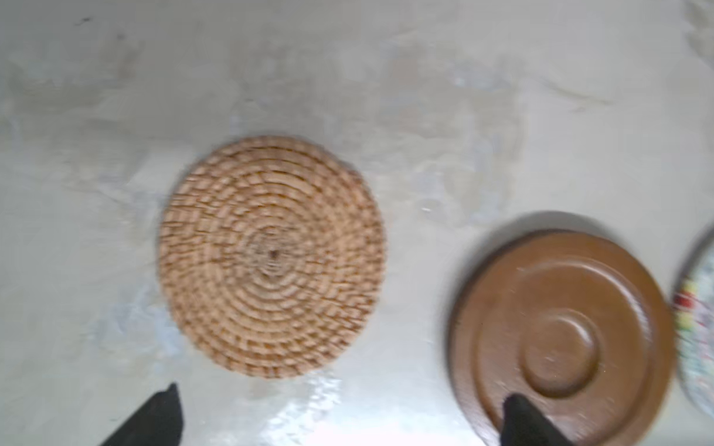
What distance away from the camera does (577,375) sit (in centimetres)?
19.7

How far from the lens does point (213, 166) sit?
0.177 metres

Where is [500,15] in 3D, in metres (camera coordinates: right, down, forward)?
(0.068, -0.093, 0.185)

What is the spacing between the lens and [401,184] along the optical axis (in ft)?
0.619

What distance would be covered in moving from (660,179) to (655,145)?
16mm

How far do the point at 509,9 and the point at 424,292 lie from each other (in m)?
0.134

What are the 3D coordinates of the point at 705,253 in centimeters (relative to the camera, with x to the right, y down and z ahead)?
(17.0, 1.3, 20.0)

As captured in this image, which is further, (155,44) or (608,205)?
(608,205)

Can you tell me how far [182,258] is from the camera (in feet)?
0.589

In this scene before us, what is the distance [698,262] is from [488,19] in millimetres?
153

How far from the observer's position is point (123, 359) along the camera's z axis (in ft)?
0.613

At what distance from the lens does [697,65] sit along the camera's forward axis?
0.194 meters

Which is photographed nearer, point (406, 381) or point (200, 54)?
point (200, 54)

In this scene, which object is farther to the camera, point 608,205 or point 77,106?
point 608,205

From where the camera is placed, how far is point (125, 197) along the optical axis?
180mm

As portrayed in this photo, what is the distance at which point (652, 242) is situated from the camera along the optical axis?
201mm

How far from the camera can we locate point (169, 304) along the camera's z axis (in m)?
0.182

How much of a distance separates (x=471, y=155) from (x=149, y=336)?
17.3 centimetres

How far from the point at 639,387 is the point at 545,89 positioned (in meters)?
0.142

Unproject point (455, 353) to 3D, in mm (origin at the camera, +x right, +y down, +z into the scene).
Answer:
(45, 56, 189)

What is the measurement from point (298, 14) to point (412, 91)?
6.3 cm
